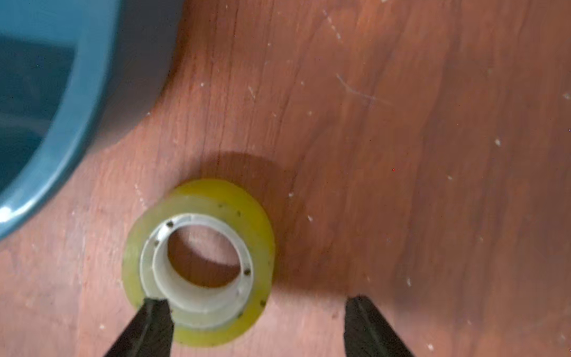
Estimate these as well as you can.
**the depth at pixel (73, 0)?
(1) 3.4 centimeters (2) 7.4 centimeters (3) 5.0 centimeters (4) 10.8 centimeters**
4

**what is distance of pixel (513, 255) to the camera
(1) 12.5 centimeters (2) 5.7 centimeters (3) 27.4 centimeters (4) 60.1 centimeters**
1

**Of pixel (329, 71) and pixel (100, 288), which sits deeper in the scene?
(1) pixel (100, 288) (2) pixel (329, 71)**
1

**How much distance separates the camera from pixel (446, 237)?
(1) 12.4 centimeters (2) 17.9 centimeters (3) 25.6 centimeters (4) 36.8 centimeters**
1

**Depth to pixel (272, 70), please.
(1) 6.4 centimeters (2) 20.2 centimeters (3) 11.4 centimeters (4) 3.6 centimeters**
3

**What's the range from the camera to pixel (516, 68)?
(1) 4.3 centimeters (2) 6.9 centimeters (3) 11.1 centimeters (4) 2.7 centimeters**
3

